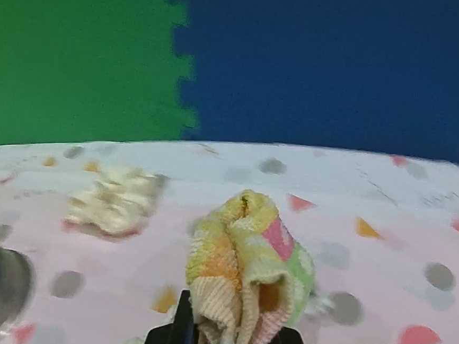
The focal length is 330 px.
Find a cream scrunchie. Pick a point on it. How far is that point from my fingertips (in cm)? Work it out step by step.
Where the fingertips would meet: at (225, 302), depth: about 12.9 cm
Cream scrunchie: at (114, 199), depth: about 31.5 cm
Forward = object depth - fingertip depth = 31.5 - 12.9 = 18.6 cm
Right of the fingertips: about -11.0 cm
Down from the fingertips: about -5.0 cm
Straight-line distance = sqrt(forward^2 + right^2 + down^2) = sqrt(18.6^2 + (-11.0)^2 + (-5.0)^2) = 22.2 cm
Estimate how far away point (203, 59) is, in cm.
38.5
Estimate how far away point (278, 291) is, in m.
0.09
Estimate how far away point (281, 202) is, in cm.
33.0
